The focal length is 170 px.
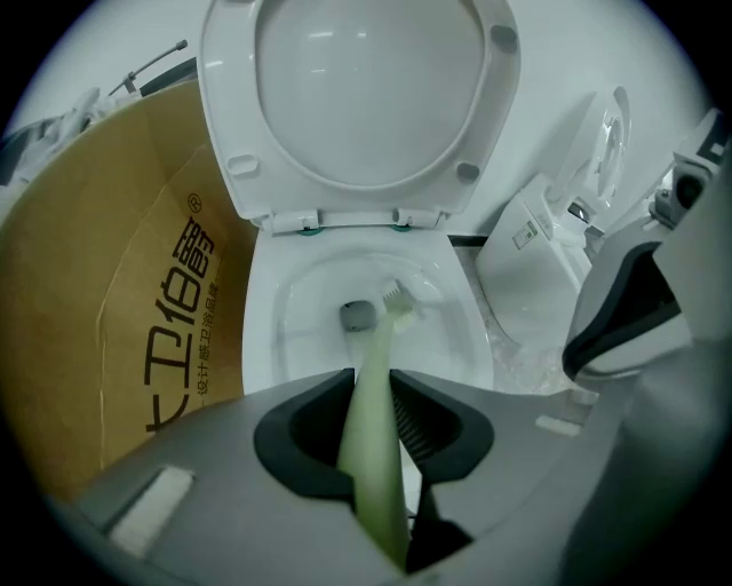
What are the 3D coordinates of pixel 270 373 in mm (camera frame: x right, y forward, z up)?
(-122, 185, -103)

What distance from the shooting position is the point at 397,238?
0.981ft

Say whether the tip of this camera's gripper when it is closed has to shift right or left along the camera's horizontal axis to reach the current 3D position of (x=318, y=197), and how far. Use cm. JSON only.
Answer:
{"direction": "left", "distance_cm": 8.1}

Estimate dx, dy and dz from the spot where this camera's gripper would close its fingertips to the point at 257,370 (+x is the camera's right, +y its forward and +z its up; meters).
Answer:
(-0.146, 0.072, -0.046)

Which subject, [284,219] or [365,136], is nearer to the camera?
[365,136]

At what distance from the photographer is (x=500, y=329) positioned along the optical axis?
2.245 ft

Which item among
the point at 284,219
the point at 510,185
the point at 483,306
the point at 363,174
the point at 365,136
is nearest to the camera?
the point at 365,136

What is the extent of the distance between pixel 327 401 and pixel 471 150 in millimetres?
307

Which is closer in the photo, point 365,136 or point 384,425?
point 384,425

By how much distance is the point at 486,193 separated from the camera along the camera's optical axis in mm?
569

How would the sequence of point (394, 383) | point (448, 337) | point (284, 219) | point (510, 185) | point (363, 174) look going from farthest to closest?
point (510, 185) → point (448, 337) → point (284, 219) → point (363, 174) → point (394, 383)

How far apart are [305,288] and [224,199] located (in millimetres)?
251

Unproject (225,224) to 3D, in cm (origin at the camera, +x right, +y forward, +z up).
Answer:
(-28.8, 27.6, 13.1)

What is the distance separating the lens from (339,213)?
0.265 meters

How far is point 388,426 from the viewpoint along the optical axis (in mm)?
74

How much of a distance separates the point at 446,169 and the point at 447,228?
609 mm

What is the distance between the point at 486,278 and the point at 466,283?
23.77 inches

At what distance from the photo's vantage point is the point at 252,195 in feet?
0.616

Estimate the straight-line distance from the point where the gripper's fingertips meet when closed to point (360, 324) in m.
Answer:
0.364

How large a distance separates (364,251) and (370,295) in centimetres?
13.2

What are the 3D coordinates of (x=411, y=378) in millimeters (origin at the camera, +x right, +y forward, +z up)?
(23, 90, -50)

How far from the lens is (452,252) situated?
12.01 inches

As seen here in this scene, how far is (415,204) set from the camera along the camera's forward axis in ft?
0.848

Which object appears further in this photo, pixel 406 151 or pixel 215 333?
pixel 215 333

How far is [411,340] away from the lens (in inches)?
13.20

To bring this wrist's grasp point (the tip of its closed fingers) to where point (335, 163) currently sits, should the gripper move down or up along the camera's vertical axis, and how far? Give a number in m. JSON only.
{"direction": "up", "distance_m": 0.213}
